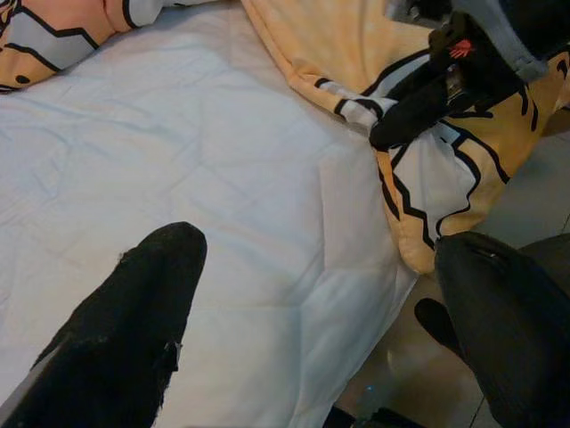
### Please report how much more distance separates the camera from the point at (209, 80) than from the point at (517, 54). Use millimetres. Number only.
146

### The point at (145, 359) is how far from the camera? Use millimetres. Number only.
67

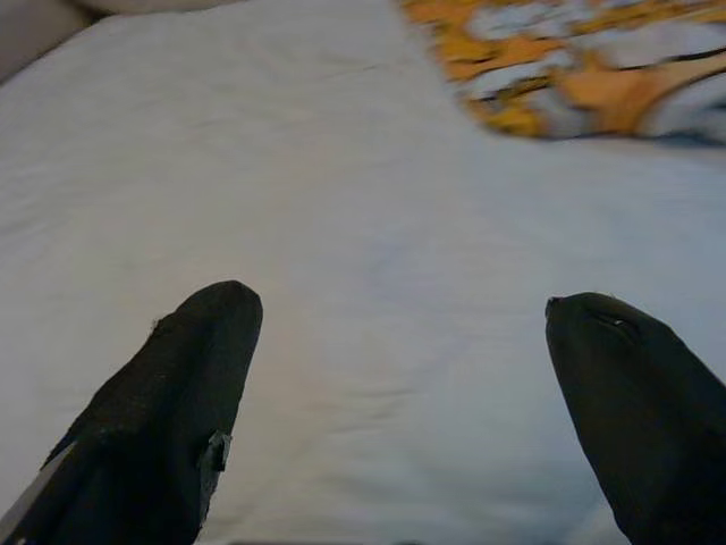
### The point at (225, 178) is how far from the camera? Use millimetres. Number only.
500

